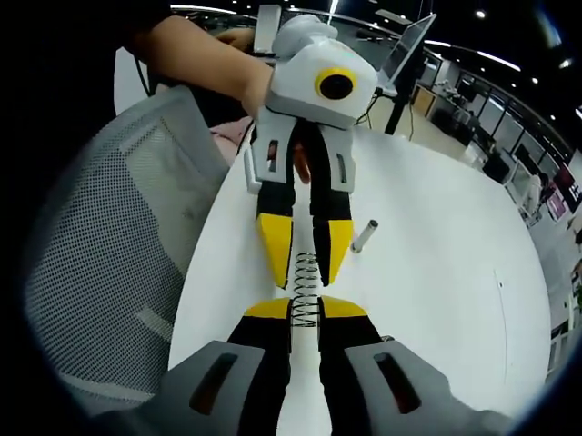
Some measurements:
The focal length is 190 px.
**Question:** How far does the bare metal pin at (364,234) lie from the point of view of this shot?
**Answer:** 218 mm.

**Question:** Any idea how far pixel (186,341) is from the bare metal pin at (364,234)?
**Answer:** 236 mm.

**Question:** Less than 300 mm from the camera: is that where pixel (384,148) is? (Y/N)
**Answer:** N.

**Question:** I need the actual distance from pixel (384,148) to pixel (202,249), not the on-screen one.
**Answer:** 470 mm.

**Question:** Distance of pixel (187,241) from the lens?
**Answer:** 235 mm.

